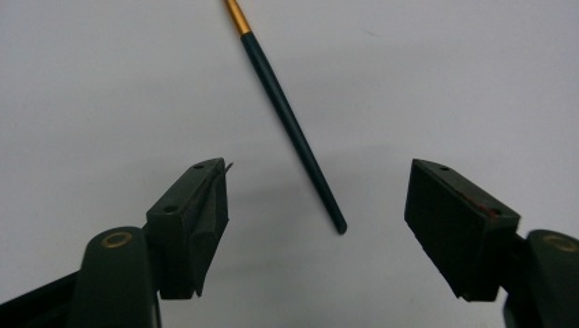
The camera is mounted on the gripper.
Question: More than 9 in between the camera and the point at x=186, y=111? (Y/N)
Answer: N.

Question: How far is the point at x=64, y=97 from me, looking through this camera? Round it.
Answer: 0.14 m.

